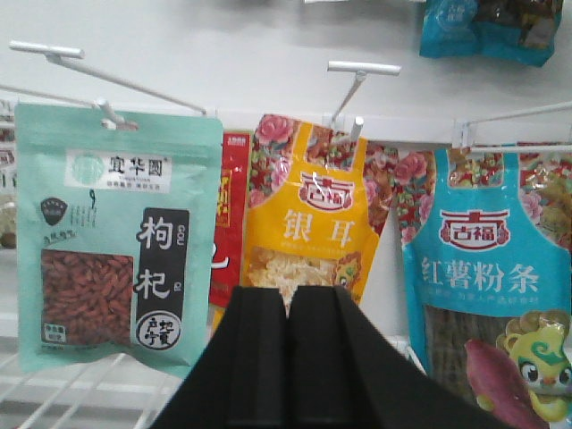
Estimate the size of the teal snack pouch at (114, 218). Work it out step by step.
Real size ≈ 16.2 cm
Opposite edges: (109, 354), (118, 130)
Apparent size = √((118 - 109)² + (354 - 130)²) = 224 px
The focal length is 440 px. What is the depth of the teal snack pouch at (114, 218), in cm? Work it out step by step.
Depth = focal length × real size / apparent size = 440 × 16.2 / 224 = 31.8 cm
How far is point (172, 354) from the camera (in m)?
0.319
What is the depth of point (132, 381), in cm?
62.5
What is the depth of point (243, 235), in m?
0.498
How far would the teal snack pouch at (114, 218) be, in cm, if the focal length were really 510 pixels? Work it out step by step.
Depth = focal length × real size / apparent size = 510 × 16.2 / 224 = 36.9 cm
